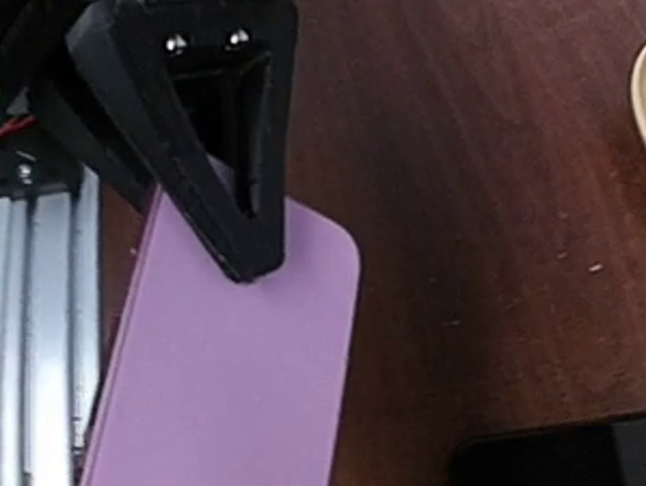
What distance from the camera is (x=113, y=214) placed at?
43.8 centimetres

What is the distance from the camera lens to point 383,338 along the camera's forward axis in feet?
1.287

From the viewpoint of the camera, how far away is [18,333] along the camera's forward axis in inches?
15.59

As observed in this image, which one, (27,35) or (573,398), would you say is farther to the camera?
(573,398)

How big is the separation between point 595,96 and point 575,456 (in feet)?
0.834

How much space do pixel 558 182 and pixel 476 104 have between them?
0.077 meters

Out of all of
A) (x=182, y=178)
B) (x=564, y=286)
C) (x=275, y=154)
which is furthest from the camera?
(x=564, y=286)

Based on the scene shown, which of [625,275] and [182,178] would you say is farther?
[625,275]

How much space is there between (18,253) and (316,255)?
28.0 cm

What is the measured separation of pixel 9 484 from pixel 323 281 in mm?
245

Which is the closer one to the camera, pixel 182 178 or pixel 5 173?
pixel 182 178

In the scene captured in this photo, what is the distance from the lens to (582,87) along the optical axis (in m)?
0.482

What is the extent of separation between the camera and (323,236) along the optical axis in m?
0.216

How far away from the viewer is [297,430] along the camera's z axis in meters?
0.192

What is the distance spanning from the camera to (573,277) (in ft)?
1.338

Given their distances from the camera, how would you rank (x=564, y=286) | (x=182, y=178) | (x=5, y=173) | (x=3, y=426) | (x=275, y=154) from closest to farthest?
(x=182, y=178), (x=275, y=154), (x=3, y=426), (x=564, y=286), (x=5, y=173)

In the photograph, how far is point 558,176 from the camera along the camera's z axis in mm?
445

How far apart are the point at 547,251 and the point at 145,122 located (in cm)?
30.3

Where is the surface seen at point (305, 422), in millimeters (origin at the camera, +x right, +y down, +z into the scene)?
(-4, 48, 194)

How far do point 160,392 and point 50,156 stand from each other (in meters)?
0.326

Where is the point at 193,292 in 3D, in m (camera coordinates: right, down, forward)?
(-0.032, 0.012, 0.182)

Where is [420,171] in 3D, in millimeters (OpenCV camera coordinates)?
(60, -44, 448)

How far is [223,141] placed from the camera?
0.203m
